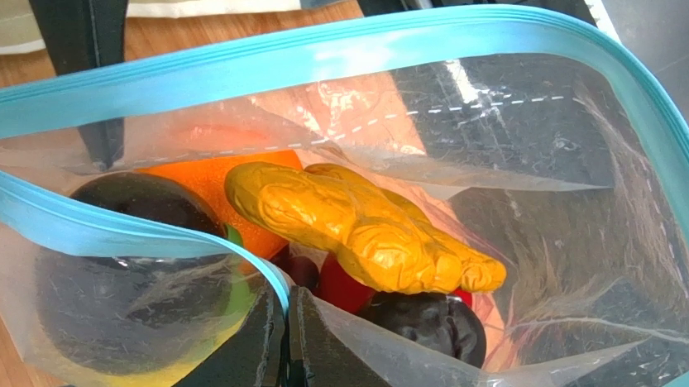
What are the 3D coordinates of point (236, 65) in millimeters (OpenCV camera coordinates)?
(-25, -29, 123)

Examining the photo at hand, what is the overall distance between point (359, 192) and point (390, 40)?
56 millimetres

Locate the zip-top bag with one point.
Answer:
(599, 219)

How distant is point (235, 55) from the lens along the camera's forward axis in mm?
121

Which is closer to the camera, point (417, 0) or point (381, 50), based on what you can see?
point (381, 50)

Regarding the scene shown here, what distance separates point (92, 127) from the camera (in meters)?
0.127

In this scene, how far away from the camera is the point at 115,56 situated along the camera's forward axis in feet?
0.390

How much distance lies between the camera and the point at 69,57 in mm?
120

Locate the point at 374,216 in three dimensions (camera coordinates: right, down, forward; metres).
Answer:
(0.009, 0.007, 0.170)

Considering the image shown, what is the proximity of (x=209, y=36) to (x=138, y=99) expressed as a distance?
0.261 m

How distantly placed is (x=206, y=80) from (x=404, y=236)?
0.077 metres

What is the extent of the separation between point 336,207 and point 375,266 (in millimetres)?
21

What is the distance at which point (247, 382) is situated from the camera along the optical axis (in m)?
0.080

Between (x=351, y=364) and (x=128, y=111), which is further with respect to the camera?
(x=128, y=111)

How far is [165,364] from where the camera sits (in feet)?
0.483

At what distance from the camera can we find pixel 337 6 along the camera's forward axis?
0.385 m

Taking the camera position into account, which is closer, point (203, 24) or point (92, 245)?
point (92, 245)

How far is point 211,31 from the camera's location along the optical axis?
1.198 feet
